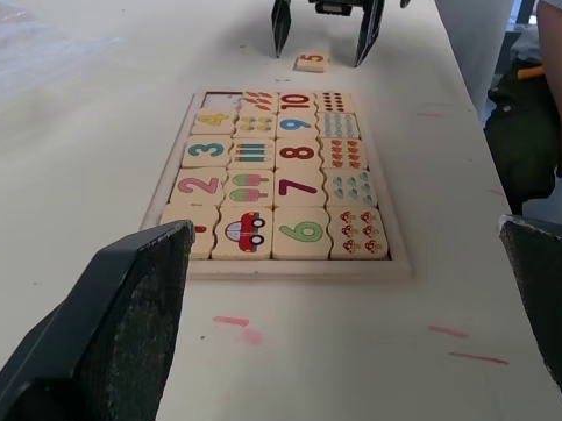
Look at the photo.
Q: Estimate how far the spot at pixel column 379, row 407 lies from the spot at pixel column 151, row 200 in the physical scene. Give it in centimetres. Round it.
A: I'd say 16 centimetres.
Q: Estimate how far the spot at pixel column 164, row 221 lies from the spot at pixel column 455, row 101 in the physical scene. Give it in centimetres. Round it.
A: I'd say 25 centimetres.
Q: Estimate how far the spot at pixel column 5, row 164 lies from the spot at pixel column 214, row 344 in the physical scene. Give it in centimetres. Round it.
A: I'd say 19 centimetres.
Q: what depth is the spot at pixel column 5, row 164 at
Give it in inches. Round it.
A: It's 11 inches away.
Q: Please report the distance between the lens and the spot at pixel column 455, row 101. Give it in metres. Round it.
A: It's 0.36 metres away.
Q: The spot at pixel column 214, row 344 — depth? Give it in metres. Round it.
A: Its depth is about 0.19 metres.
